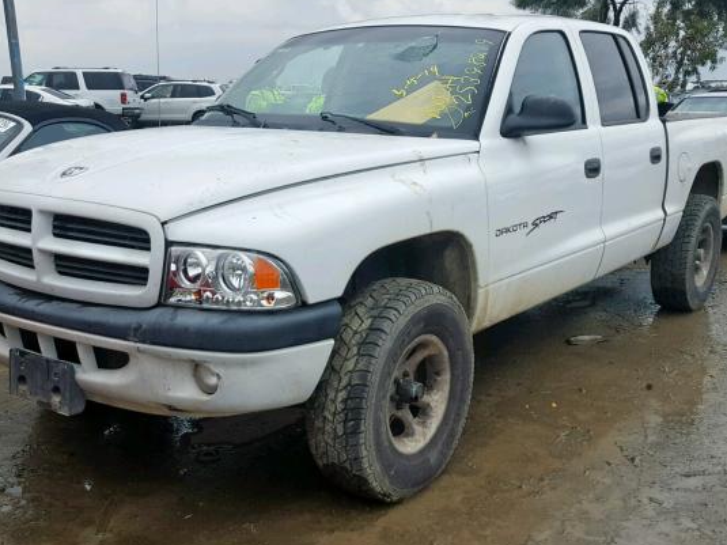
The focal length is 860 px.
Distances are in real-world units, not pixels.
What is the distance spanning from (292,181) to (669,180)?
307 centimetres

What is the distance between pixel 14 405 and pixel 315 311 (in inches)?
89.7

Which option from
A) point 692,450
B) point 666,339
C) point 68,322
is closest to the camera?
point 68,322

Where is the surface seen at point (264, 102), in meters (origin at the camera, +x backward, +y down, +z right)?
(-4.23, -0.84, -0.49)

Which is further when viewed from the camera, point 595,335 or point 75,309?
point 595,335

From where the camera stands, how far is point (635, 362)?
4.98 m

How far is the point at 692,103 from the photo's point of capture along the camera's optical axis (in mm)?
10008

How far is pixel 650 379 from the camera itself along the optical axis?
4.68 m

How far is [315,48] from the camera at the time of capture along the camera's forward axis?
442 cm

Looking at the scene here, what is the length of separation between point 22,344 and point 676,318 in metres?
4.36

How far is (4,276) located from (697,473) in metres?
2.81

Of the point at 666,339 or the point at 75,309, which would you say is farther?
the point at 666,339

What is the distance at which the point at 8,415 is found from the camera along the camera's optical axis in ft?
13.7

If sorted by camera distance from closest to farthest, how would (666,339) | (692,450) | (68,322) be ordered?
(68,322)
(692,450)
(666,339)

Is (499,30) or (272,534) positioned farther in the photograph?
(499,30)

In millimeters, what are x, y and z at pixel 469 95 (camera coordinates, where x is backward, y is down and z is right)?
(-3792, -775, 465)

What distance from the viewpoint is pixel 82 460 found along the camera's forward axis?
3.68m

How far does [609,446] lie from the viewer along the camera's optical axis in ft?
12.5

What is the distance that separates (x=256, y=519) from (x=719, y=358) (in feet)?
10.3

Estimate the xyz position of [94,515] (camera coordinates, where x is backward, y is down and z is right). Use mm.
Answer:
(-3190, 905, -1002)

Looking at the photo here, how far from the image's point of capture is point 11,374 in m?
3.04

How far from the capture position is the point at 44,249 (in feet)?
9.46

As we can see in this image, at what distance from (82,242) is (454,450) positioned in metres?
1.76
